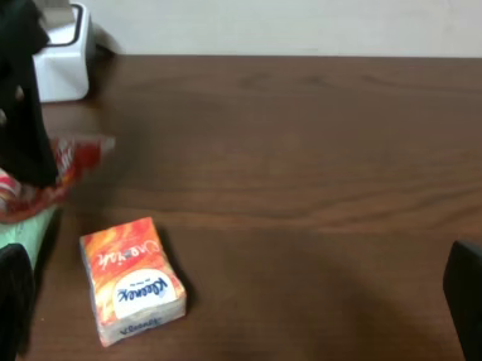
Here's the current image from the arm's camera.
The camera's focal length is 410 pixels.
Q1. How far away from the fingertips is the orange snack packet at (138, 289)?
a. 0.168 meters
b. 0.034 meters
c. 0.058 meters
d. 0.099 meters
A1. a

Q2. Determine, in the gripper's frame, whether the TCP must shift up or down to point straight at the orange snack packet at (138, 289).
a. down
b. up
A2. a

